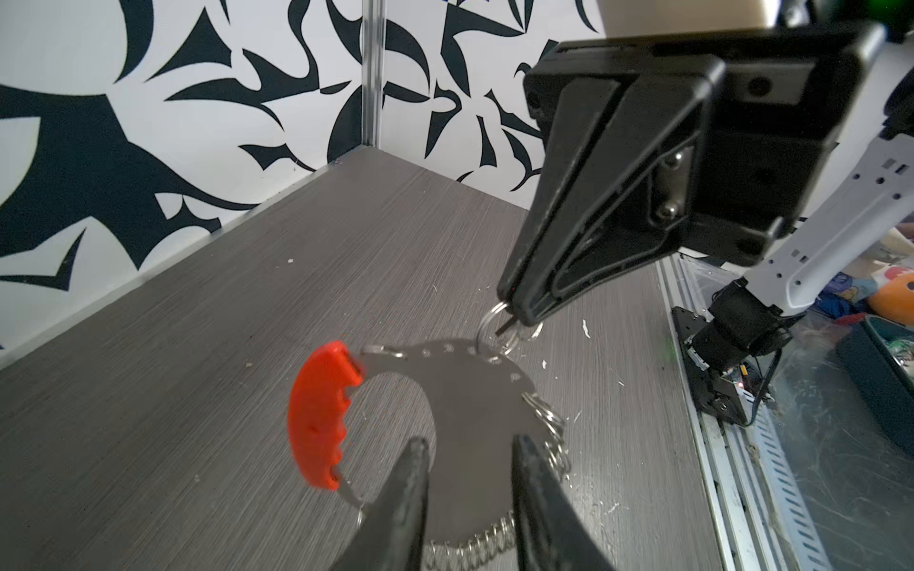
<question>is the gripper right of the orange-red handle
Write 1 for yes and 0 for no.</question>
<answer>1</answer>
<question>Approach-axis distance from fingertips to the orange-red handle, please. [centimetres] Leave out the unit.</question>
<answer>4.2</answer>
